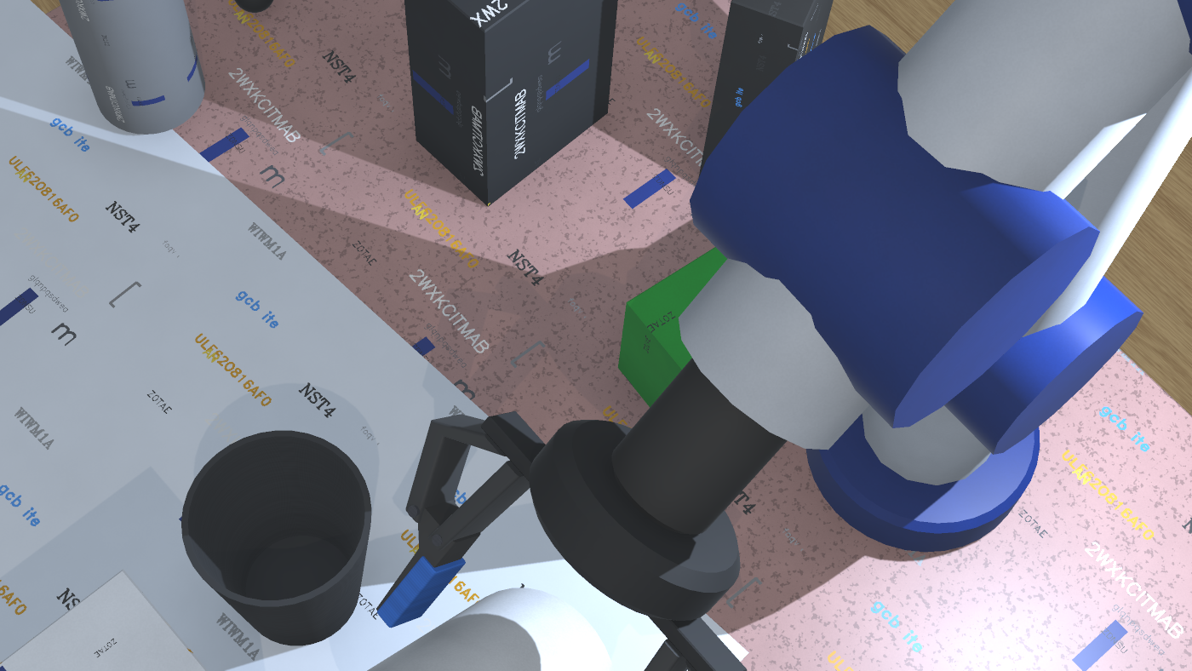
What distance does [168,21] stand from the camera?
0.906 metres

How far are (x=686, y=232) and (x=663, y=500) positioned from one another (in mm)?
399

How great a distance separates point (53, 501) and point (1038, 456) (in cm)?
50.8

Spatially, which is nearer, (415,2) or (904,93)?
(904,93)

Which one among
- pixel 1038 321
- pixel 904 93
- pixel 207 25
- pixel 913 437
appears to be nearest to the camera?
pixel 904 93

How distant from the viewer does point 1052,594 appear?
0.877 metres

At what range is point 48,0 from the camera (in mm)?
2027

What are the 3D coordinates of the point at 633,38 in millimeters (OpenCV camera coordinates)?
(22, -179, 1029)

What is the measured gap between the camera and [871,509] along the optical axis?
0.859 metres

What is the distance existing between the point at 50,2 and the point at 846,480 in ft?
4.839

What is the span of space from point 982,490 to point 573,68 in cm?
31.2

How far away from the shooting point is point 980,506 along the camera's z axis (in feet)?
2.822

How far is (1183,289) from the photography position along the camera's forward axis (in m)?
1.915

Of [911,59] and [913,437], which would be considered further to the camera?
[913,437]

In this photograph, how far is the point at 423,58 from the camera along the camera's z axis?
90.2 cm

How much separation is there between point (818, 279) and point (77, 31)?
526 mm

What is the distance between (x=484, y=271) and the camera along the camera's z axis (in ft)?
3.115

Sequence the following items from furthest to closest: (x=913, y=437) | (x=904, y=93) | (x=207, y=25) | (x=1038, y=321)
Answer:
(x=207, y=25)
(x=913, y=437)
(x=1038, y=321)
(x=904, y=93)

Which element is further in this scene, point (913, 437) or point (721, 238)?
point (913, 437)

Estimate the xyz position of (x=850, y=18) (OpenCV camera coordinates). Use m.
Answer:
(0.309, -0.386, 2.070)

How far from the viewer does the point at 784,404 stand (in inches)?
21.77

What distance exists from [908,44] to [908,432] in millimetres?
1311

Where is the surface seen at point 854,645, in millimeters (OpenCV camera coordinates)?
(131, 156, 860)
